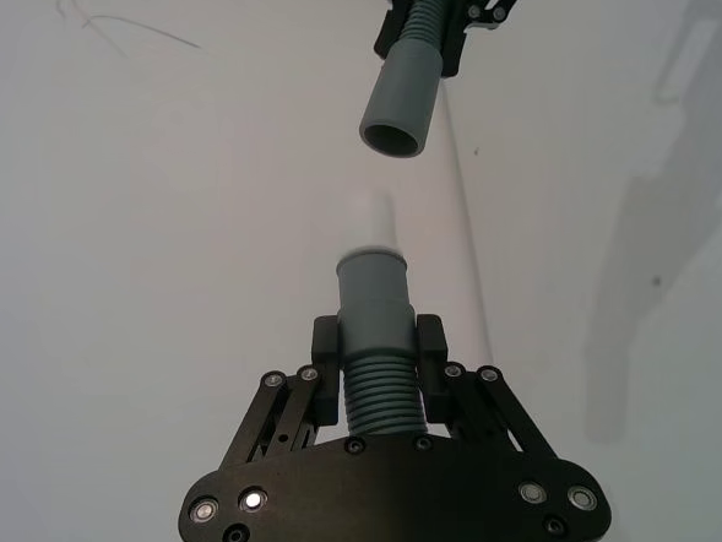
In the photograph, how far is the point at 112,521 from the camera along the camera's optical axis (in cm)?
30.8

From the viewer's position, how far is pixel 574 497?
0.101 meters

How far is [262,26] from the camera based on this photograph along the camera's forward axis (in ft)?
1.480

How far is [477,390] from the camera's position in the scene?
0.141 metres

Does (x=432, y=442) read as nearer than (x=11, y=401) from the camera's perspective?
Yes

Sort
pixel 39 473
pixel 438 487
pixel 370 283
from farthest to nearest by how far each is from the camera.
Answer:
pixel 39 473 → pixel 370 283 → pixel 438 487

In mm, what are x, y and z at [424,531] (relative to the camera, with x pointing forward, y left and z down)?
(94, -13, 51)

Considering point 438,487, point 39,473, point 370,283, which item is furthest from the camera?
point 39,473

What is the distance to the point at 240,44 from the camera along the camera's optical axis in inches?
17.27

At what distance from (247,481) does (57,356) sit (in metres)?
0.287

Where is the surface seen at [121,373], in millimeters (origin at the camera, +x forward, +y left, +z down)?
(333, 166, 71)

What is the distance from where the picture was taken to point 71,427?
0.317m

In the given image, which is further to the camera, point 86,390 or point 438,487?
point 86,390

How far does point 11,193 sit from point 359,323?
0.334 metres

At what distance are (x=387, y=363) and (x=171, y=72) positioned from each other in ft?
1.212

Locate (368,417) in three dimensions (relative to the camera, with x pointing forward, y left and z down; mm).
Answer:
(143, -2, 44)

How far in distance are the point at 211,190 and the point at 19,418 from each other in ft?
0.682

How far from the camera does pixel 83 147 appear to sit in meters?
0.375

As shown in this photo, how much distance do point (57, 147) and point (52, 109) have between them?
0.034 metres

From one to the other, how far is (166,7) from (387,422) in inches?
17.24

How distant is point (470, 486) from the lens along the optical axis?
0.101 metres

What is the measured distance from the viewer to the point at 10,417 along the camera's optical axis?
31.1 cm

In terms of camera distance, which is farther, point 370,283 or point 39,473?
point 39,473
